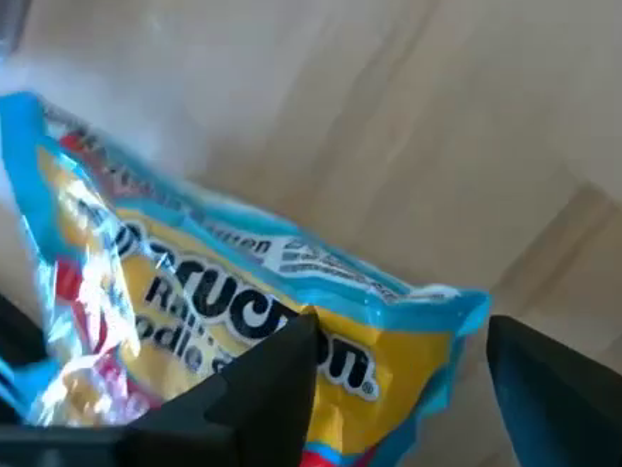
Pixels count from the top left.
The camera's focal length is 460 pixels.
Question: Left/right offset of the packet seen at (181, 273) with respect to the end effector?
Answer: left: 5 cm

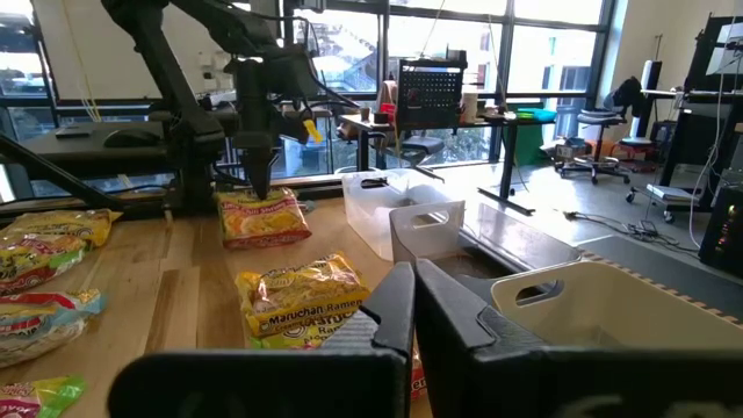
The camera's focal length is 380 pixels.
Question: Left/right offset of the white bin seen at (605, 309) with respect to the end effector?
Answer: right: 20 cm

